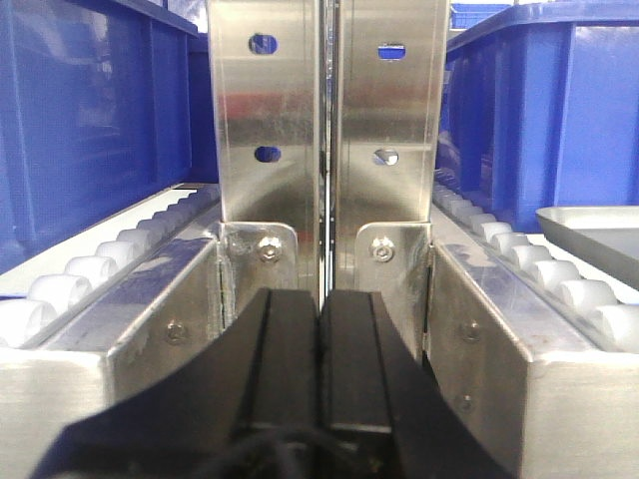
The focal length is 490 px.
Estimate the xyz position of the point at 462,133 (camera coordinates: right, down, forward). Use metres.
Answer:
(0.156, -0.085, 0.498)

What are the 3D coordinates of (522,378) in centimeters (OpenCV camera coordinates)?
(6.7, 5.1, 15.5)

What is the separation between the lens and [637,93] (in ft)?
1.141

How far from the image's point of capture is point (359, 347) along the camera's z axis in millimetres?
91

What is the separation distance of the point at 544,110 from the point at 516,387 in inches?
10.23

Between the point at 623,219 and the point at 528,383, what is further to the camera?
the point at 623,219

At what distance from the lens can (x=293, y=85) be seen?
23.4 centimetres

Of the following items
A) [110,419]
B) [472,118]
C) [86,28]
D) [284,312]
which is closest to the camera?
[110,419]

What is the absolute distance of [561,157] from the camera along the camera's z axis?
362mm

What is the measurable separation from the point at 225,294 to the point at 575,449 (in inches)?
6.89

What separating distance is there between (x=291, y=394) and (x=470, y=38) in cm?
42.7

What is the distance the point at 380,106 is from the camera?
0.777 feet

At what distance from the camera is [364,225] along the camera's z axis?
0.804 feet

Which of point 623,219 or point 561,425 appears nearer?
point 561,425

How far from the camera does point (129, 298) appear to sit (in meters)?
0.194

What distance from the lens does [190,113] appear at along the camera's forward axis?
555 mm

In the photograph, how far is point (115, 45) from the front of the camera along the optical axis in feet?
1.238

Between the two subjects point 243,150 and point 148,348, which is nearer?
point 148,348

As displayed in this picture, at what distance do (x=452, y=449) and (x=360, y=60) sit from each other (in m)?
0.191

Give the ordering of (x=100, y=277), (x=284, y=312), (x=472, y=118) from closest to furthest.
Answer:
(x=284, y=312)
(x=100, y=277)
(x=472, y=118)

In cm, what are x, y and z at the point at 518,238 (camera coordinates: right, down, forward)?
(11.9, 1.2, 28.0)

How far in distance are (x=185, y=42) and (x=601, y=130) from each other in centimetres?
39.3

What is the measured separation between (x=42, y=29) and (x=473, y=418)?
0.965ft
